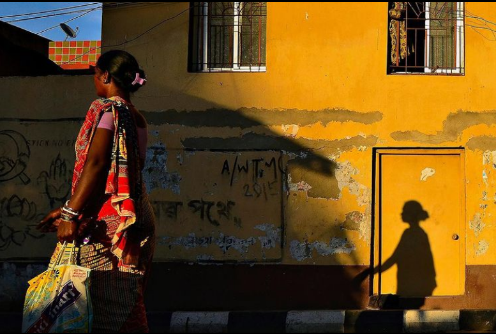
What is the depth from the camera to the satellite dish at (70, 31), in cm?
1040.6
